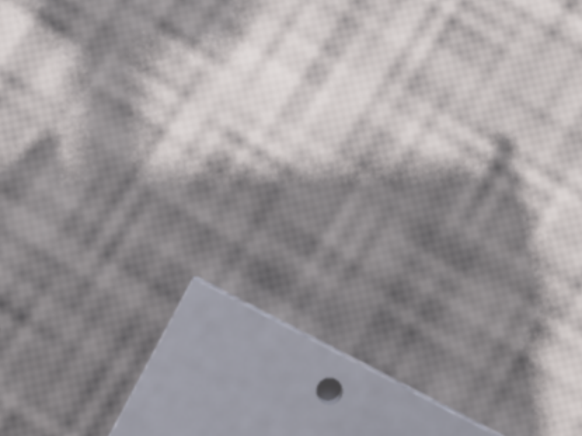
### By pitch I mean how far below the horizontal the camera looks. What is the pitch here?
~85 deg.

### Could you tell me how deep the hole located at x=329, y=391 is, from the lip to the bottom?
~0.6 cm.

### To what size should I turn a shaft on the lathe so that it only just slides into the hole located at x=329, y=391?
~0.6 cm.

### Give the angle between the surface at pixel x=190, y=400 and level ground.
~0 deg.

